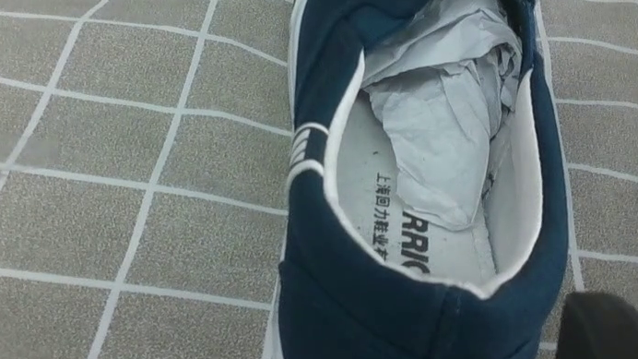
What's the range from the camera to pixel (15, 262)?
It's about 10.3 in away.
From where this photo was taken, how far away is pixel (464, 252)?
Its depth is about 9.8 in.
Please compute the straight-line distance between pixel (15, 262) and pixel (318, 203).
roughly 4.7 in
